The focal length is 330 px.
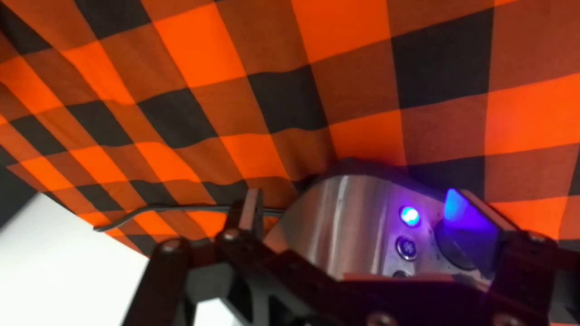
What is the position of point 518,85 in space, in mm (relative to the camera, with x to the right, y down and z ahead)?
(99, -35, 145)

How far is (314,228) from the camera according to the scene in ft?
0.552

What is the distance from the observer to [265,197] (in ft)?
0.816

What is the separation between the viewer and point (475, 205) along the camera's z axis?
0.457 feet

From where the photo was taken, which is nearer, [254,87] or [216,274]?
[216,274]

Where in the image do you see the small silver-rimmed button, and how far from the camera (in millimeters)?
(407,248), 152 millimeters

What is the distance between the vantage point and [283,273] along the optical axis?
9.0cm

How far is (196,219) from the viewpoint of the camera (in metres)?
0.299

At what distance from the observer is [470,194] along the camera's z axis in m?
0.150

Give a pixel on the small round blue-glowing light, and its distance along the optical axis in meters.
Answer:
(410,216), 0.162 meters

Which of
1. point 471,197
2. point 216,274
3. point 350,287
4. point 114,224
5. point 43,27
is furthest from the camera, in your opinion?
point 114,224

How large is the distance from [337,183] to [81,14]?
164mm

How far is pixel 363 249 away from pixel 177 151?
15.2 centimetres

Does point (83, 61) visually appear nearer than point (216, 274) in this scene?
No

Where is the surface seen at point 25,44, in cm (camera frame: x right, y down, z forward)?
(-16.4, -7.4, 20.5)

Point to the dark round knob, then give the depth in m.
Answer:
(448, 249), 0.153 m

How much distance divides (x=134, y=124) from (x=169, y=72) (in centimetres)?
6.1

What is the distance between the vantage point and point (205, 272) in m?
0.109

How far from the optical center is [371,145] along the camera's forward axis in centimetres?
18.9

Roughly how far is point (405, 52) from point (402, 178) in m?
0.069
